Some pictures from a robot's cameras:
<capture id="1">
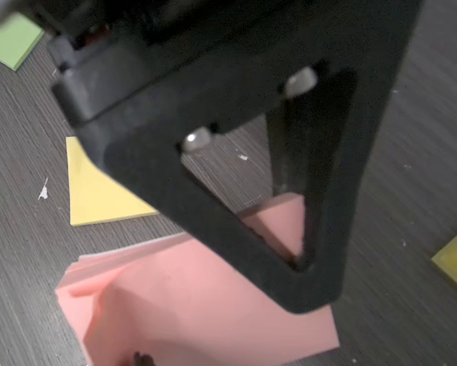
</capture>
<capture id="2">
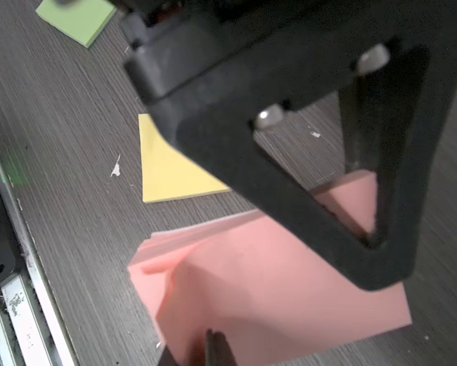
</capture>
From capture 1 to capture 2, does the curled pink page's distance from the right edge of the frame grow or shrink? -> Shrink.
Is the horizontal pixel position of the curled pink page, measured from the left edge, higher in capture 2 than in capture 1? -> Yes.
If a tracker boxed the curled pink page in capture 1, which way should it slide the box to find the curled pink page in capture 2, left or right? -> Right.
